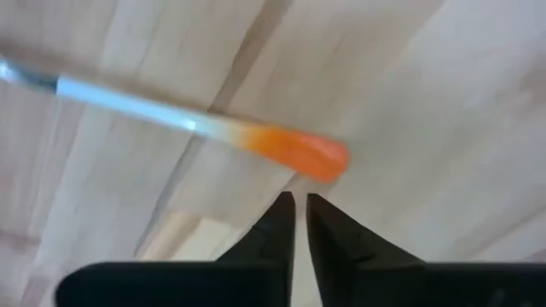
Camera-to-point (266, 250) range? Tell me briefly. Approximately 6.2 centimetres.
Depth to point (265, 242), please. Tell me briefly. Around 6.6 centimetres.
Give the depth of point (431, 92) relative to the camera. Tell me briefly. Around 11.4 centimetres.
Estimate the distance between the camera and point (85, 107). Answer in a sentence. It's 9.8 centimetres away.
Which one is more distant from the lens: point (343, 193) or point (375, 118)? Tell me briefly. Looks like point (343, 193).
Distance, point (431, 92) to point (266, 250)? Tell me briefly. Straight line: 9.7 centimetres.
For this image, determine the depth of point (2, 176). Tell me briefly. Somewhere near 11.0 centimetres.
Measure point (2, 176) to point (265, 242), straight line. Answer in a sentence. The distance is about 11.7 centimetres.
